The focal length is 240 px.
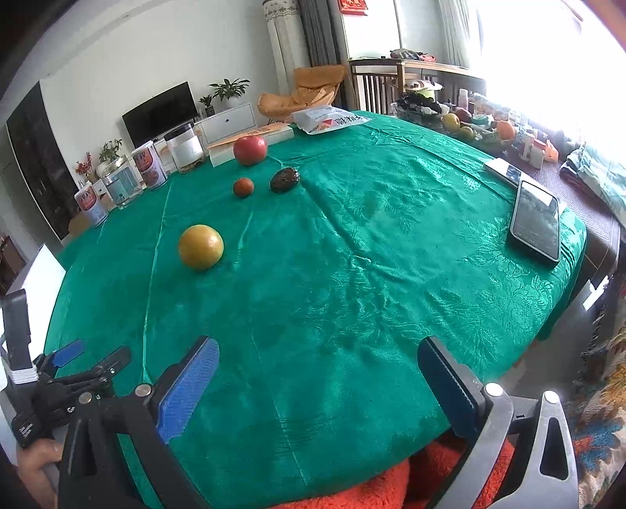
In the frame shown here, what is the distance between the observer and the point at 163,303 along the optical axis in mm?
226

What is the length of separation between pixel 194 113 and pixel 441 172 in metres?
2.905

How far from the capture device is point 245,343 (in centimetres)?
18.4

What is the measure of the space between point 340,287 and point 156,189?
1.813ft

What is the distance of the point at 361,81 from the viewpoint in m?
1.788

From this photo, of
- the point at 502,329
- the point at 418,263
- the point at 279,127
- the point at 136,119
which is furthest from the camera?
the point at 136,119

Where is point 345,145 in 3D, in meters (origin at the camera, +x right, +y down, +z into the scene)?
(0.057, -0.245, 0.429)

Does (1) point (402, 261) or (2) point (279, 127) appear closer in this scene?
(1) point (402, 261)

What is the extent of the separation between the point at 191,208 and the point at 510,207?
1.618ft

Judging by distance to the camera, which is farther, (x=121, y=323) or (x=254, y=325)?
(x=121, y=323)

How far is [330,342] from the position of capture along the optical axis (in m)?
0.175

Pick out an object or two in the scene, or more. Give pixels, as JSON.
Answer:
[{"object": "orange fuzzy cloth", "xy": [352, 490]}, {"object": "phone", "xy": [536, 221]}]

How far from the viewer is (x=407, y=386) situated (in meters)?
0.142

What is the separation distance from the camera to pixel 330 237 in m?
0.252

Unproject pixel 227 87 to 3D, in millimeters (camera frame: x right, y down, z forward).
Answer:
(-1007, -2060, 2015)

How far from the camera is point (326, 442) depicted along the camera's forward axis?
12.6 cm

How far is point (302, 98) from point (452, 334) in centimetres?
233.1

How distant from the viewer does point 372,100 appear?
1.797m
